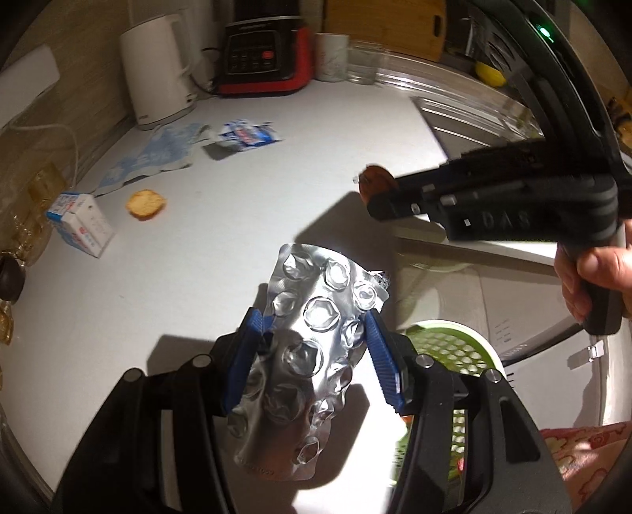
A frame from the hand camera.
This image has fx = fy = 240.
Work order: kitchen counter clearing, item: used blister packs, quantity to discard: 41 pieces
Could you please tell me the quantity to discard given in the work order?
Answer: 41 pieces.
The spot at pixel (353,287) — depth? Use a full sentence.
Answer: From where the picture was taken, the spot at pixel (353,287) is about 11.9 centimetres away.
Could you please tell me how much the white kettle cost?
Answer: I'm afraid the photo doesn't show what the kettle cost.
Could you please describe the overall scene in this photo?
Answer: This is a kitchen with a light countertop, where a gripper's jaws are around an empty-looking silver blister pack and a hand holds another black gripper device on the right. A white kettle, a red and black appliance, a small box and some crumpled packaging are on the counter. A sink is at the upper right, and a green and white basket sits below the counter's edge.
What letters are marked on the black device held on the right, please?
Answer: The letters "DAS".
